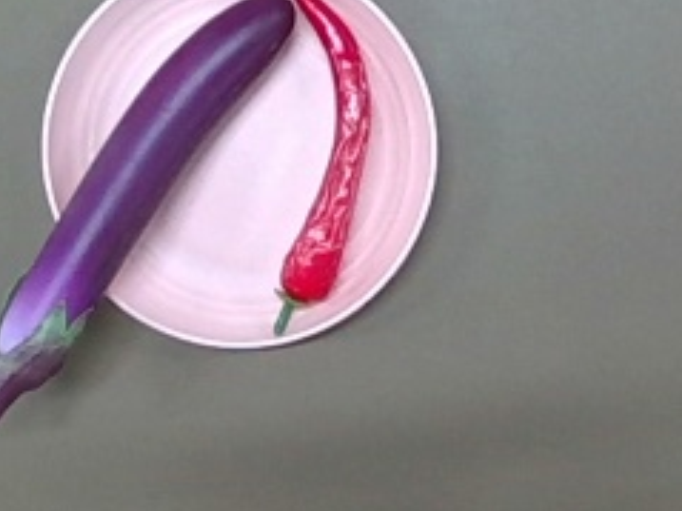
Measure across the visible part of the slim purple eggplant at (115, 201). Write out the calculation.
Real size ≈ 3.5 cm
Edges: (84, 180), (146, 222)
Size in pixels = sqrt((146 - 84)^2 + (222 - 180)^2) = 75 px
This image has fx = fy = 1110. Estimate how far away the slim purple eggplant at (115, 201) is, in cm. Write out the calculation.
Distance from the camera = focal length * real size / size in pixels = 1110 * 3.5 / 75 = 51.8 cm
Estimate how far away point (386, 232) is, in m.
0.554
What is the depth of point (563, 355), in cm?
56.9
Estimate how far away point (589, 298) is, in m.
0.567
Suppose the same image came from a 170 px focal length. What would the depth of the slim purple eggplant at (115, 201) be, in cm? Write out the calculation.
Distance from the camera = focal length * real size / size in pixels = 170 * 3.5 / 75 = 7.9 cm
